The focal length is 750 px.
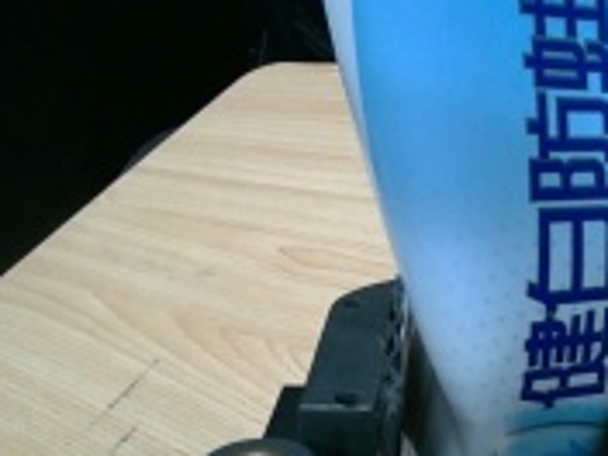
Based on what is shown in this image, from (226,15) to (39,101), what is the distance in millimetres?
478

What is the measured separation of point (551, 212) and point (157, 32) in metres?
1.65

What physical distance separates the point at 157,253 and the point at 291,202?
7.6cm

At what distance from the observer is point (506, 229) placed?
6.6 centimetres

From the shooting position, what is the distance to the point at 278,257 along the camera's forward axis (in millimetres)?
374

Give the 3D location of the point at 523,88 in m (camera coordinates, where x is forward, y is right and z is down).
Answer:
(0.064, 0.019, -0.012)

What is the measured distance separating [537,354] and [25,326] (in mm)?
370

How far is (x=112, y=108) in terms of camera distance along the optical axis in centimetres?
161.0

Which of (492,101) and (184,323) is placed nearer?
(492,101)

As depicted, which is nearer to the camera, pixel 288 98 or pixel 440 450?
pixel 440 450

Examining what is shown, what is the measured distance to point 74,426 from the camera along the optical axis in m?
0.33

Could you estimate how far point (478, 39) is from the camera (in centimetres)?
6.3

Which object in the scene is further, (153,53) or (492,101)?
(153,53)

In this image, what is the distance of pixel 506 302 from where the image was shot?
6.8 centimetres

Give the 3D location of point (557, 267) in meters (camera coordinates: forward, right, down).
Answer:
(0.067, 0.023, 0.004)

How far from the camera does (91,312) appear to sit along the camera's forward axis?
1.280 ft

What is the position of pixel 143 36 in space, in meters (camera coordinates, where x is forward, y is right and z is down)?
(1.619, -0.310, -0.380)

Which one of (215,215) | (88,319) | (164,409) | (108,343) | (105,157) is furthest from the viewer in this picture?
(105,157)

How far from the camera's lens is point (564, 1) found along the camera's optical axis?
6.3 centimetres

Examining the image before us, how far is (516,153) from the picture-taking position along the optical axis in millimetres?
65

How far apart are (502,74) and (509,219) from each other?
0.01 m

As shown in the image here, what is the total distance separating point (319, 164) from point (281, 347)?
5.69 inches

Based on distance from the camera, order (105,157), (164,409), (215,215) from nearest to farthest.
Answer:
(164,409), (215,215), (105,157)
